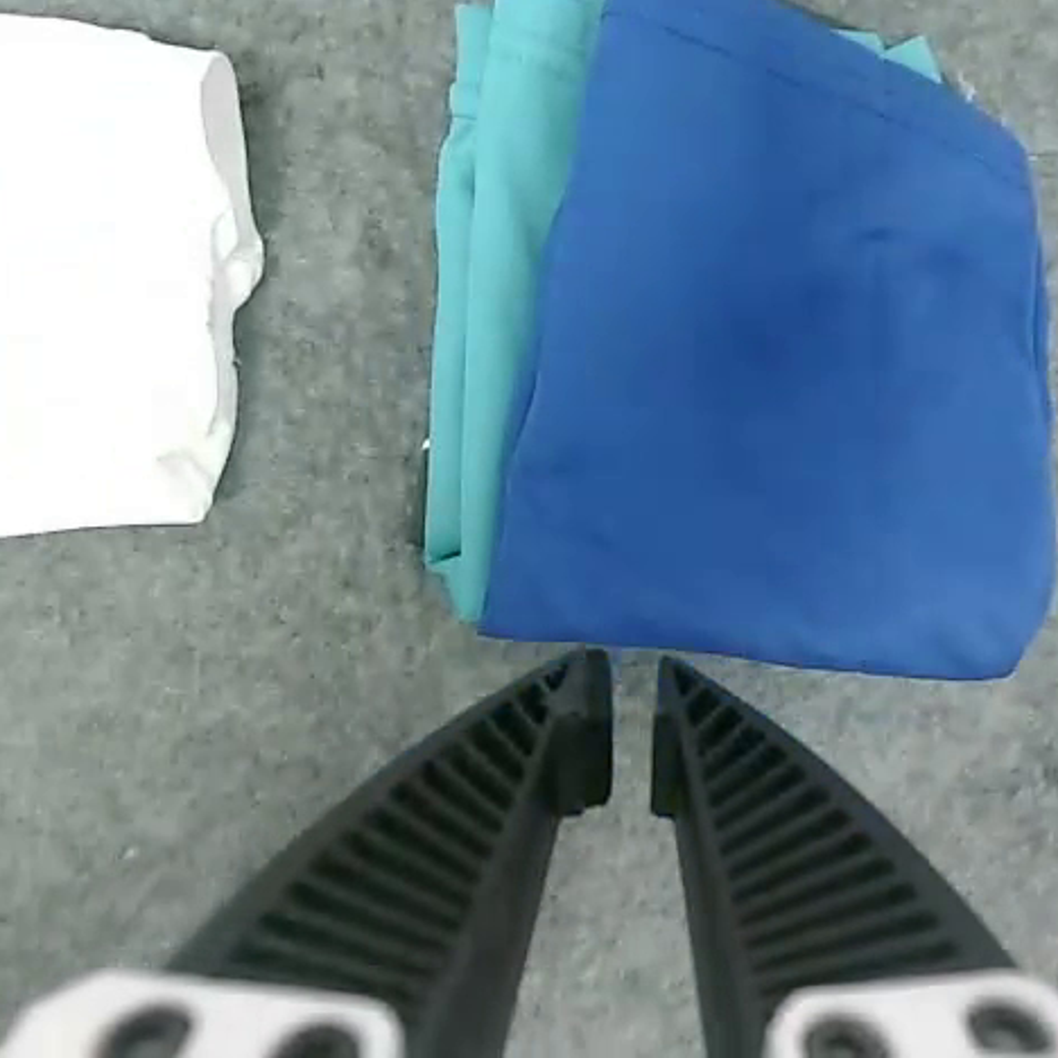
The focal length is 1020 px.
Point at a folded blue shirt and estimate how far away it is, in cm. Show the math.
Location: (785, 335)
Endpoints: (759, 660), (849, 42)
Size in the image = √((849 - 759)² + (660 - 42)²) = 625 px
Real size ≈ 16.6 cm
Distance = focal length × real size / size in the image = 1020 × 16.6 / 625 = 27.1 cm
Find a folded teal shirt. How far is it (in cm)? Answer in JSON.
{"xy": [475, 313], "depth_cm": 25.8}
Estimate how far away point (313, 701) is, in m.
0.28
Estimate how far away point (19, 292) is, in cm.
26.4
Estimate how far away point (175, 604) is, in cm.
27.2
